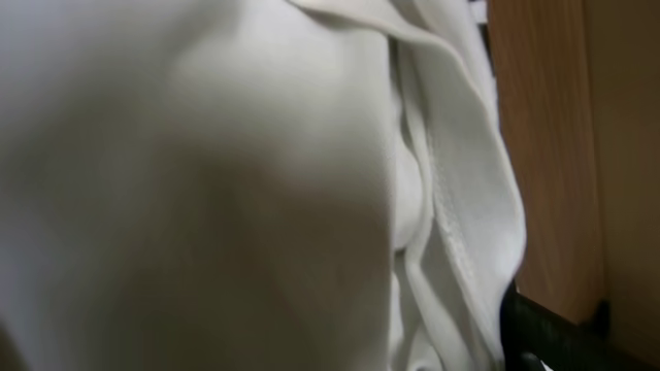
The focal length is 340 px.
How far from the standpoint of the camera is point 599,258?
1.693ft

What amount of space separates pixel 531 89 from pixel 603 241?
0.400 metres

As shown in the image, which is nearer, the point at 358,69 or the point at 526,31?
the point at 358,69

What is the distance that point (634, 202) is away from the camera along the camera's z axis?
427 millimetres

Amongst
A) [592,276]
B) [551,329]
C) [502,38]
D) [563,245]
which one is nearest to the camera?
[551,329]

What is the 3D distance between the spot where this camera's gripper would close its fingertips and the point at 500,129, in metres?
0.195

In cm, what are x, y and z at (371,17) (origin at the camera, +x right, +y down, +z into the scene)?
(1.7, -6.9, 13.6)

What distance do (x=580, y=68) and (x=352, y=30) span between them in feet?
0.981

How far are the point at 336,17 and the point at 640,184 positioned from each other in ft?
1.532

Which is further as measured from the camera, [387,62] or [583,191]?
[583,191]

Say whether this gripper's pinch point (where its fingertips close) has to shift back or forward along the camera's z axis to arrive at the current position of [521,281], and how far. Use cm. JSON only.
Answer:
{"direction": "forward", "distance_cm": 21.0}

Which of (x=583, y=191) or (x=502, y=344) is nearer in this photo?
(x=502, y=344)

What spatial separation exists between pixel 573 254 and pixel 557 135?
7.61 inches

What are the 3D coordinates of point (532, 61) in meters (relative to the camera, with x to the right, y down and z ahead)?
(0.151, -0.094, 0.249)

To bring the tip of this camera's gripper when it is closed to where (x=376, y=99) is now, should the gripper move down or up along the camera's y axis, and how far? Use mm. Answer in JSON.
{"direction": "up", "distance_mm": 71}

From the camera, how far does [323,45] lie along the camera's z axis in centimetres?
13.1

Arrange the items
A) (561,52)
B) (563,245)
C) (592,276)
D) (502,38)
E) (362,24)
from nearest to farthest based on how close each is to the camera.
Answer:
(362,24), (502,38), (561,52), (563,245), (592,276)

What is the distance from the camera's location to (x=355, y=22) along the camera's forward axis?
5.28 inches

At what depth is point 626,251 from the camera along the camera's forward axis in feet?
1.643

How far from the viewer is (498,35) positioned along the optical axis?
0.210m

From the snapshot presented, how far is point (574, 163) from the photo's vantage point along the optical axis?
356mm

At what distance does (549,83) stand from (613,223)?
12.99 inches

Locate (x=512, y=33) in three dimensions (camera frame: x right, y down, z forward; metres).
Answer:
(0.121, -0.102, 0.222)

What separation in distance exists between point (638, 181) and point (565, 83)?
209 mm

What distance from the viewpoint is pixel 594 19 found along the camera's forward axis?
30.0 centimetres

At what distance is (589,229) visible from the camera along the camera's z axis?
44.3 cm

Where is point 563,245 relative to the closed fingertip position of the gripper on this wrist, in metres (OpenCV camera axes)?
(0.266, 0.034, 0.283)
